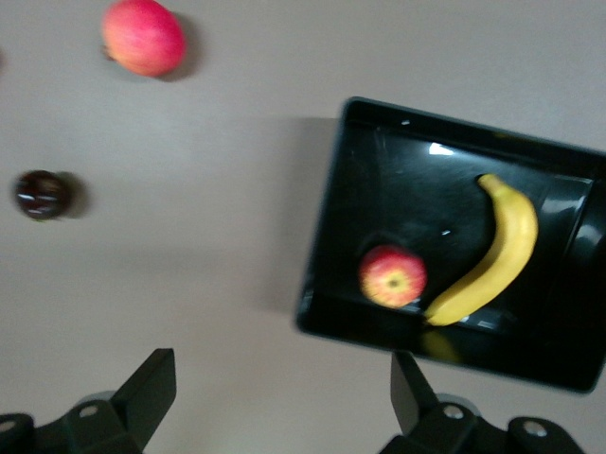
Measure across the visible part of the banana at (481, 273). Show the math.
Actual span ≈ 16.1 cm
Opposite edges: (464, 318), (515, 190)
Apparent span = √((515 - 464)² + (318 - 190)²) = 138 px
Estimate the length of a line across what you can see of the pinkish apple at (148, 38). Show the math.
Actual span ≈ 8.1 cm
Opposite edges: (102, 38), (185, 38)
Apparent span = 185 - 102 = 83 px
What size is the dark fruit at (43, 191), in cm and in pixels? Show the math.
Actual span ≈ 5.8 cm
Opposite edges: (43, 170), (43, 219)
Apparent span = 219 - 170 = 49 px
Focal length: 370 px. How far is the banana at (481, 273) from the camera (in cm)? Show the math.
Depth = focal length · actual span / apparent span = 370 · 16.1 / 138 = 43.2 cm
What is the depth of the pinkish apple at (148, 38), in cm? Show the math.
Depth = focal length · actual span / apparent span = 370 · 8.1 / 83 = 36.1 cm
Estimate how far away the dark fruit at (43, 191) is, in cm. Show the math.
Depth = focal length · actual span / apparent span = 370 · 5.8 / 49 = 43.8 cm
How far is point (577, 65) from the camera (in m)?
0.406
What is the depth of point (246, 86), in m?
0.432
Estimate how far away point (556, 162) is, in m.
0.409
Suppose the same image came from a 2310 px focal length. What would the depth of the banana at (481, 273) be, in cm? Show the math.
Depth = focal length · actual span / apparent span = 2310 · 16.1 / 138 = 269.5 cm
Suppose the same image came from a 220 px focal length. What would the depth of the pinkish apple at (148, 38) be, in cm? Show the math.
Depth = focal length · actual span / apparent span = 220 · 8.1 / 83 = 21.5 cm
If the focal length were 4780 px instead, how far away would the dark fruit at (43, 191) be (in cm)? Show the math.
Depth = focal length · actual span / apparent span = 4780 · 5.8 / 49 = 565.8 cm
